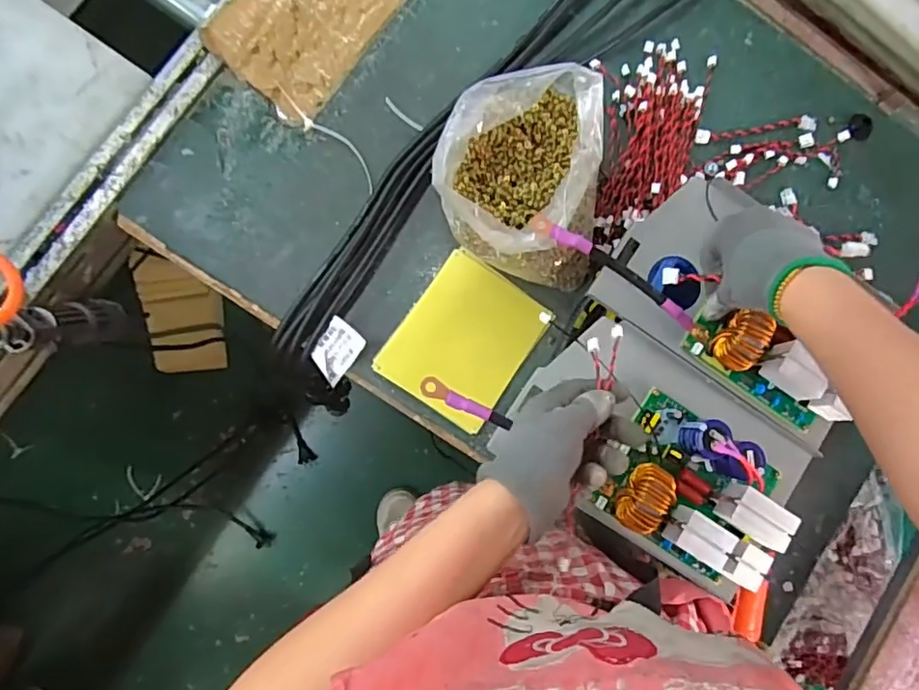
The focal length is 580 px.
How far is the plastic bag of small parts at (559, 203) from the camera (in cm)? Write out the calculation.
Edge pixels: (567, 62), (567, 292)
Physical span ≈ 21.6 cm
Span in the image = 292 − 62 = 230 px
Depth = focal length × physical span ÷ span in the image = 580 × 21.6 ÷ 230 = 54.5 cm
